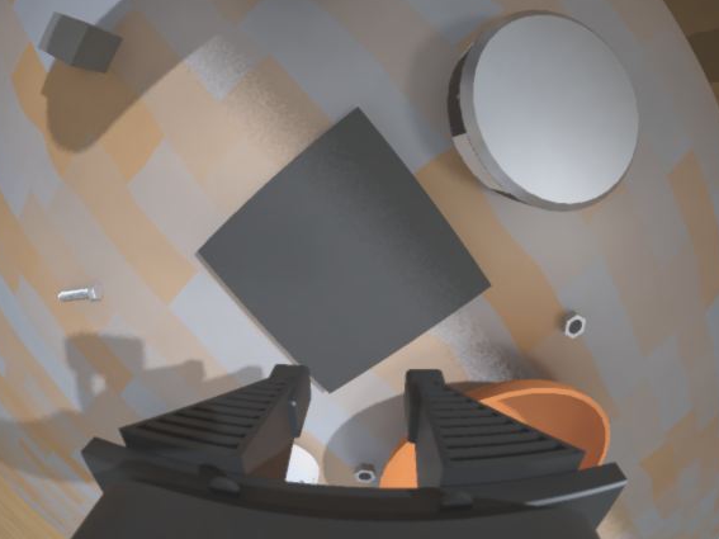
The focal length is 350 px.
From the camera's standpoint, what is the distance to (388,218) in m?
0.156

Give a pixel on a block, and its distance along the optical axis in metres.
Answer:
[79,43], 0.109 metres

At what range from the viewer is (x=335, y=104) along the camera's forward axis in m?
0.146

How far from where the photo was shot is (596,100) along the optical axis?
10.6cm

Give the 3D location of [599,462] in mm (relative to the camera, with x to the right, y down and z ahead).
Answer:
(147, 119, 158)

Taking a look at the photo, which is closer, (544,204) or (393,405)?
(544,204)

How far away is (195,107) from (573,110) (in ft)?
0.553

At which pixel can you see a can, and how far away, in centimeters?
(543, 112), 11.0 centimeters

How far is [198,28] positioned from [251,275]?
0.431 feet

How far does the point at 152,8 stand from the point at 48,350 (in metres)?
0.260

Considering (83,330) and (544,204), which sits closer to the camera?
(544,204)

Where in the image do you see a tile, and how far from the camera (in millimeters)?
[344,255], 162 millimeters

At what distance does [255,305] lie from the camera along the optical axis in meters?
0.172

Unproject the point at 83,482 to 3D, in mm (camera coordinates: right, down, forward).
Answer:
(-319, 241, 261)

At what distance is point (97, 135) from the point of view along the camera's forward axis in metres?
0.152

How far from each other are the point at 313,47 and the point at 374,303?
0.410ft

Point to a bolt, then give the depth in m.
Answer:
(84, 292), 0.174 m

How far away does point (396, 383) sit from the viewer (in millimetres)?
188

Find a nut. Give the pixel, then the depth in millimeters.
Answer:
(575, 327), 170 millimeters

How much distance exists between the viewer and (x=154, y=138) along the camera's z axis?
0.153 metres

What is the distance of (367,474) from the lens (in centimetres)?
21.0
